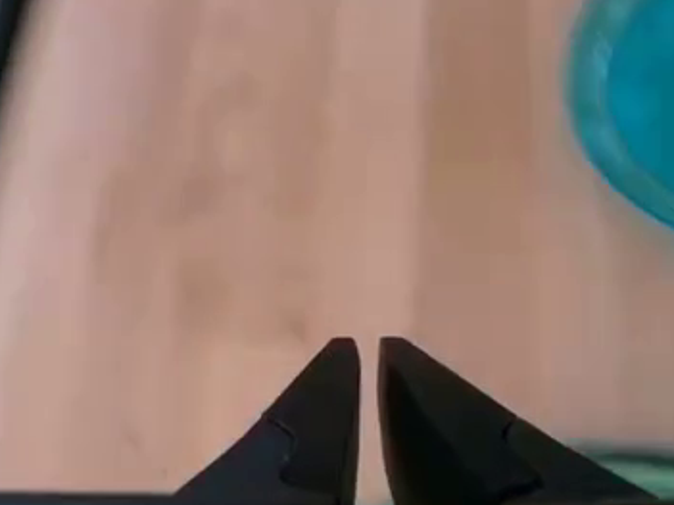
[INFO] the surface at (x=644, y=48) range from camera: 25.3cm
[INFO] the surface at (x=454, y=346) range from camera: 24.5cm
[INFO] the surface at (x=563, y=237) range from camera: 24.2cm
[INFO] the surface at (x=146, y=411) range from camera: 29.3cm
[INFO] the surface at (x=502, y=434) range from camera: 7.0cm
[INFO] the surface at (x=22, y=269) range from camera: 36.1cm
